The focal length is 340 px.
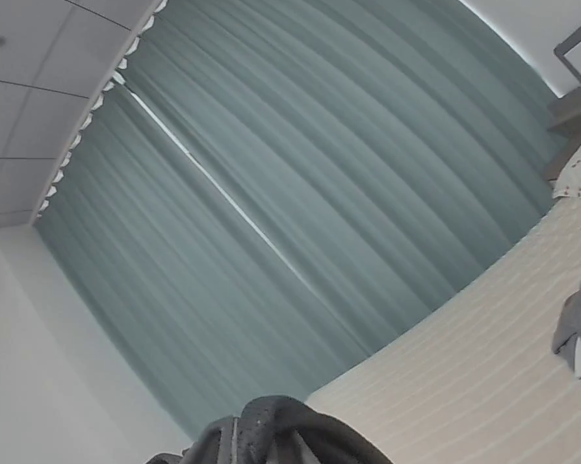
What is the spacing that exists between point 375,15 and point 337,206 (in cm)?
107.0

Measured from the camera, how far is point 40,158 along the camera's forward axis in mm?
2181

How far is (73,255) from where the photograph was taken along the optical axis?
2500 mm

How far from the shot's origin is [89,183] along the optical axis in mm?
2339

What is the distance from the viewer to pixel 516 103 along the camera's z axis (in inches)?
60.07

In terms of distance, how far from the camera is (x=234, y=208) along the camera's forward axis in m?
2.009

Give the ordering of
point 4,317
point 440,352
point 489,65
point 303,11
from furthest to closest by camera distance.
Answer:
point 4,317, point 303,11, point 489,65, point 440,352

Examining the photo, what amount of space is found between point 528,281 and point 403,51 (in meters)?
1.274

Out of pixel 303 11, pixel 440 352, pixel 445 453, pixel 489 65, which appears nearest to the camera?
pixel 445 453

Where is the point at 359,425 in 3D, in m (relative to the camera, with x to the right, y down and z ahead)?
(0.257, 0.665, 1.070)

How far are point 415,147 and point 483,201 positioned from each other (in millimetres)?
444

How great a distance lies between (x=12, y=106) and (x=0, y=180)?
674mm

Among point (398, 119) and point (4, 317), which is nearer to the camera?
point (398, 119)

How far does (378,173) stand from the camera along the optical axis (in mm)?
1763

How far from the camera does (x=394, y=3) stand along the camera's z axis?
161.1cm

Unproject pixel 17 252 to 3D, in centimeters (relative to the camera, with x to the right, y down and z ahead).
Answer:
(-231.8, 16.2, 230.0)

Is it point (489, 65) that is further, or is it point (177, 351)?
point (177, 351)

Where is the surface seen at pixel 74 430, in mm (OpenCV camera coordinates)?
(-1586, 1508, 1955)

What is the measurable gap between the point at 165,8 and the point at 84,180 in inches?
57.07

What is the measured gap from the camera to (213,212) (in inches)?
80.80

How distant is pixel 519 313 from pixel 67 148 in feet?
9.933

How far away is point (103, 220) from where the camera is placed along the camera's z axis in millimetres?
2334

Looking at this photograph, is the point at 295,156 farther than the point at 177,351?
No
